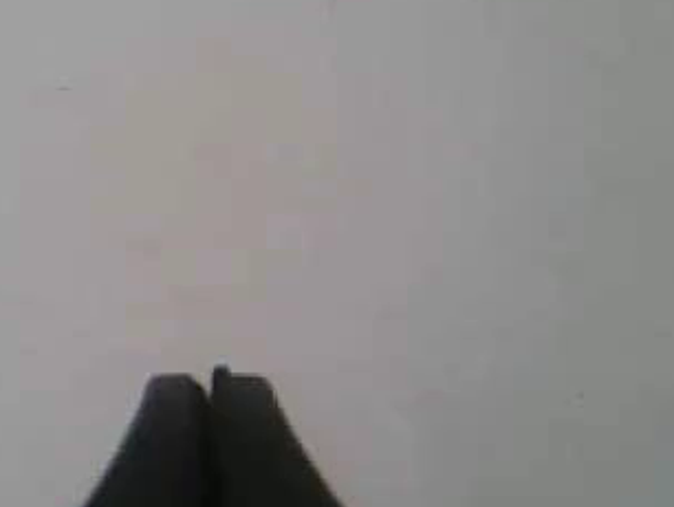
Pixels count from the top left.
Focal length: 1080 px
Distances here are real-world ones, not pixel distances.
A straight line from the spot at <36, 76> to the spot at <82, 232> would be 0.065 m long.
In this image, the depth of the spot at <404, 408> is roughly 0.244 m.
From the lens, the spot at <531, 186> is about 0.282 m away.
